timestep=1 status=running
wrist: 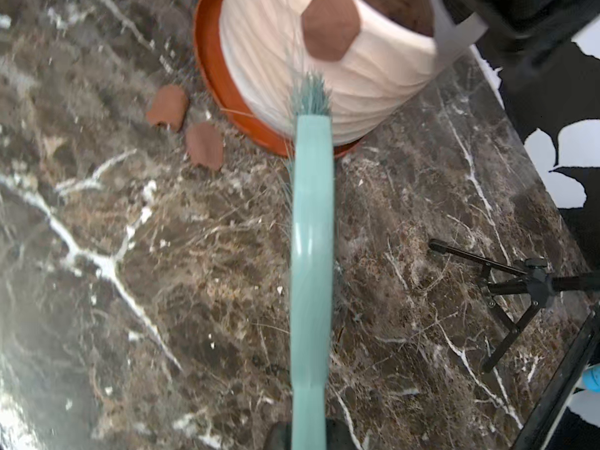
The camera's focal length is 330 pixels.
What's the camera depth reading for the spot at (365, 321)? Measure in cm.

The camera is separated from the spot at (365, 321) by 35.9 cm.

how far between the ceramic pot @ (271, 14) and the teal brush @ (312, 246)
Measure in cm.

As the crow flies, the ceramic pot @ (271, 14) to the teal brush @ (312, 246) is 21.5 cm.

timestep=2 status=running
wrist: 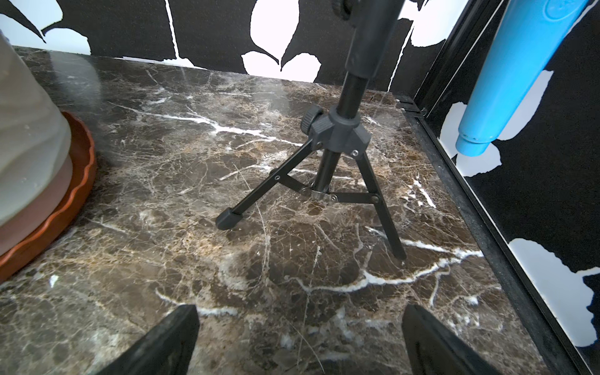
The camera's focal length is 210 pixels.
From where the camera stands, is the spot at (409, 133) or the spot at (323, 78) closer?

Comparing the spot at (409, 133) with the spot at (323, 78), the nearer to the camera is the spot at (409, 133).

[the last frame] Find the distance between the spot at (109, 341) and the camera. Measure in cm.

The spot at (109, 341) appears at a camera distance of 13.2 cm.

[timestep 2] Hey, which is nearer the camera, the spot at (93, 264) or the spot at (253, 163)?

Weighing the spot at (93, 264) against the spot at (253, 163) for camera distance, the nearer is the spot at (93, 264).

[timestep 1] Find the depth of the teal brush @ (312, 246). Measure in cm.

In camera coordinates, the teal brush @ (312, 246) has a depth of 7.8 cm.

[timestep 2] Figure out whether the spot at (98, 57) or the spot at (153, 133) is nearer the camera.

Of the spot at (153, 133) and the spot at (98, 57), the camera is closer to the spot at (153, 133).

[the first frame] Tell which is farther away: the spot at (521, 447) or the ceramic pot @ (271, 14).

Between the ceramic pot @ (271, 14) and the spot at (521, 447), the one that lies farther from the camera is the spot at (521, 447).

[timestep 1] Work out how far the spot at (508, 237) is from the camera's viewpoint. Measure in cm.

The distance between the lens and the spot at (508, 237) is 48.4 cm.

